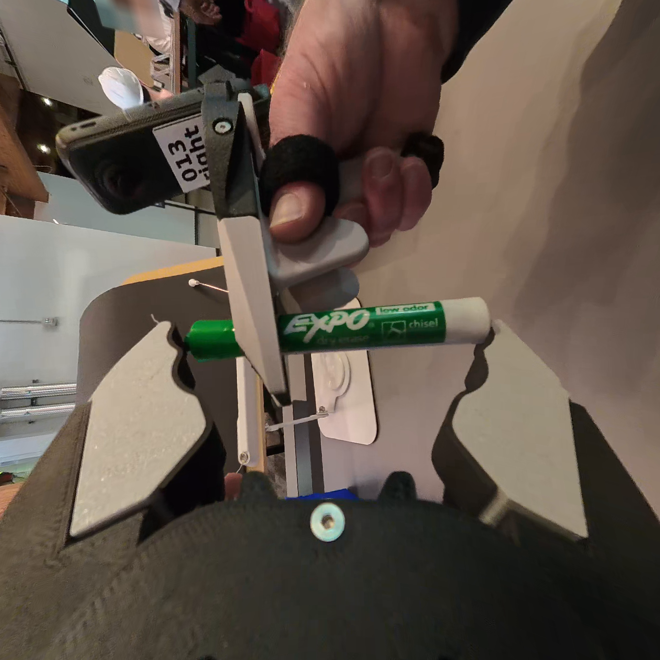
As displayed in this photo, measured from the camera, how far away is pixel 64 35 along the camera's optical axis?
176.69 inches

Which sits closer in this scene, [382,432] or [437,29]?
[437,29]

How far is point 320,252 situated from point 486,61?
31.0cm

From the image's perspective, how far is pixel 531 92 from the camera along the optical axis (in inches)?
9.12

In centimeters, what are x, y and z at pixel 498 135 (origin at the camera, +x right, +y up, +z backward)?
(15.4, 17.8, -25.3)

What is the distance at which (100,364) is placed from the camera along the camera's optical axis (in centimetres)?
43.3

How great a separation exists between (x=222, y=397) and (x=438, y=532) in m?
0.342

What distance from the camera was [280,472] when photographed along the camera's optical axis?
8.102 ft

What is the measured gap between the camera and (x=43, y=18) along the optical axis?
4.275 metres

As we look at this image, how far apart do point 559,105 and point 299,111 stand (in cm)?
23.0

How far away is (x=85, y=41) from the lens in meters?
4.605

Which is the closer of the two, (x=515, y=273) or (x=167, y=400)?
(x=167, y=400)

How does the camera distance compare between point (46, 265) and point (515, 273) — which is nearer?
point (515, 273)

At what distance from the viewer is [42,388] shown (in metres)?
3.237

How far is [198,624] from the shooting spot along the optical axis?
0.039 metres

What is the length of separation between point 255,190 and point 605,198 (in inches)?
9.47

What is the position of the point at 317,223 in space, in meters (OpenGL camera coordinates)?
(-0.005, 0.044, -0.115)

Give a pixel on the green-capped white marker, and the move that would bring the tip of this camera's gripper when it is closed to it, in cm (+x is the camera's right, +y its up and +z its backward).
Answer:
(360, 328), offset (1.2, -1.0, 3.6)
